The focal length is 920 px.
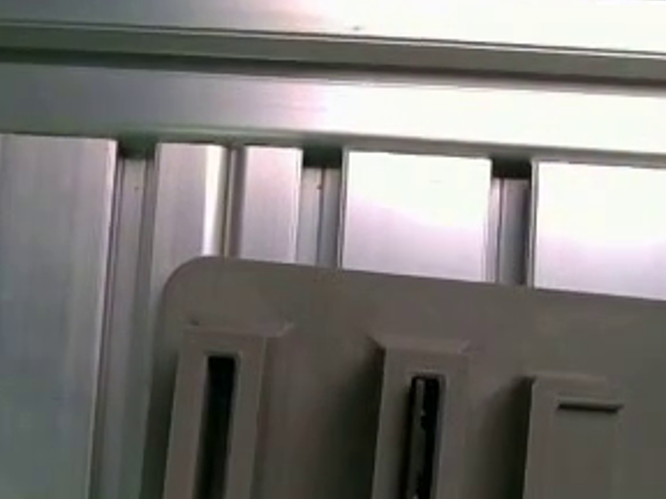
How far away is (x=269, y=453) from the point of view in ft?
0.59

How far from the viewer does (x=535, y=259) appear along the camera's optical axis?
0.626 ft

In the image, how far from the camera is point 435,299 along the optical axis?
0.18m

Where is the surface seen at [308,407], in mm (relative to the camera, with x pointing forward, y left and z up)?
(181, 5, -31)

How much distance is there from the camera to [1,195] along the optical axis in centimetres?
19.0

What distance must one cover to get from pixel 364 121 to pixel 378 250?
0.089ft

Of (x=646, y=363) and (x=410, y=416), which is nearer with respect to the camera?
(x=410, y=416)

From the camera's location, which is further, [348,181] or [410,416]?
[348,181]

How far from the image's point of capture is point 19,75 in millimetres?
192

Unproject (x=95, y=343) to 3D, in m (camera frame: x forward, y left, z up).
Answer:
(0.187, 0.049, -0.019)

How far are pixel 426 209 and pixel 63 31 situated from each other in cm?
8.4

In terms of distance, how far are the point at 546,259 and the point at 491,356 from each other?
25 mm

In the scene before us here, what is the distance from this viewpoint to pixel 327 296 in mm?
183

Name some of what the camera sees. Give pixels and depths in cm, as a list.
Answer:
- grey fixture plate (657, 359): 18.3 cm

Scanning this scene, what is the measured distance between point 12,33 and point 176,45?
35mm

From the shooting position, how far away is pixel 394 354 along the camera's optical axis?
0.16 m

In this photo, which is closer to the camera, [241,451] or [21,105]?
[241,451]

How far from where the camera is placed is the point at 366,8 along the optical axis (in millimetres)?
193
